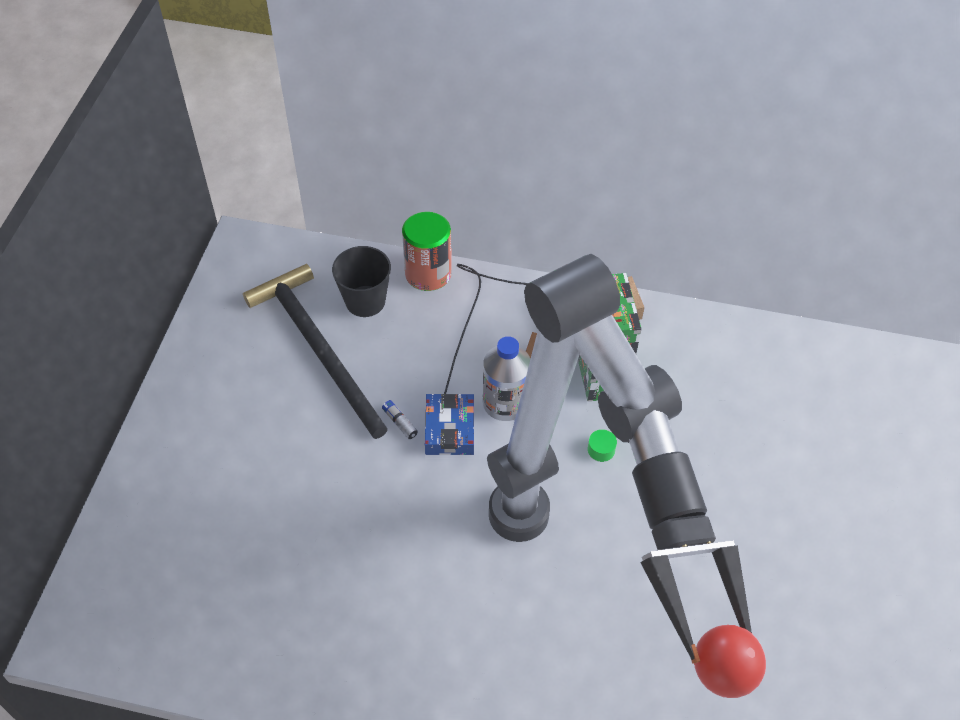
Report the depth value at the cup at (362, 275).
Roughly 1.77m
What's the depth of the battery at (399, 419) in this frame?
Roughly 1.63m
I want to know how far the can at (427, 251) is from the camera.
Roughly 1.71m
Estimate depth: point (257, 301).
Roughly 1.75m
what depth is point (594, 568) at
Roughly 1.52m
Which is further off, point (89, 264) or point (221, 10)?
Point (221, 10)
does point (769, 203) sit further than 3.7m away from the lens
No
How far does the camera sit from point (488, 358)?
Roughly 1.58m
